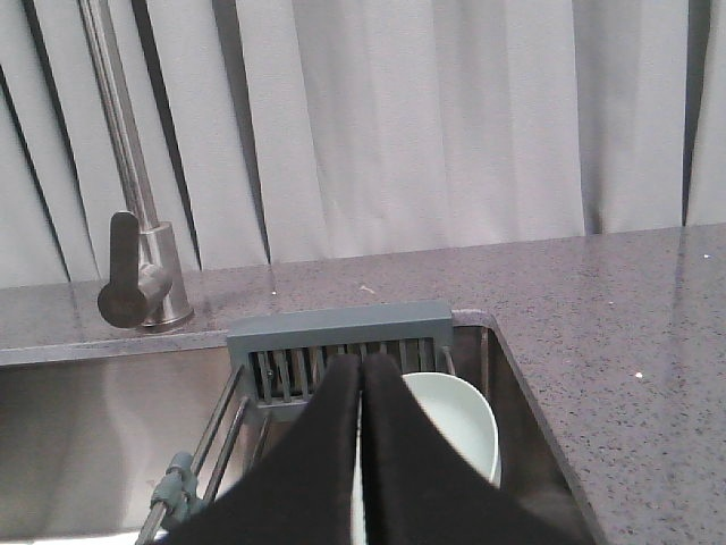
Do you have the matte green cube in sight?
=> Nope.
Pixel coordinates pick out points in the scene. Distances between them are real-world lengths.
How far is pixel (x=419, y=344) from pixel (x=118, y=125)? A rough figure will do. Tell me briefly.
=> distance from pixel (x=419, y=344) to pixel (x=118, y=125) is roughly 306 millimeters
